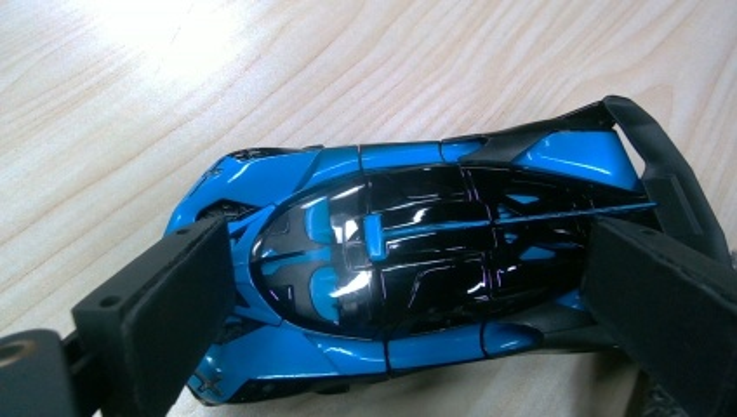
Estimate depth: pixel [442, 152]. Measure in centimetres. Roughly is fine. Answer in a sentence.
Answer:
The camera is separated from pixel [442, 152] by 11 centimeters.
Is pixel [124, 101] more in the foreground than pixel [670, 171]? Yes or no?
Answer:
no
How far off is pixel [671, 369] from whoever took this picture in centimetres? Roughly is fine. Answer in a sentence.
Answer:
The image puts pixel [671, 369] at a depth of 6 centimeters.
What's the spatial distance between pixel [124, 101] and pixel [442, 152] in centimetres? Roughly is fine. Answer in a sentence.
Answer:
distance from pixel [124, 101] to pixel [442, 152] is roughly 12 centimeters
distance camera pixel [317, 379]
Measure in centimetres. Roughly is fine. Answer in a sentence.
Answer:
Seen from the camera, pixel [317, 379] lies at a depth of 9 centimeters.
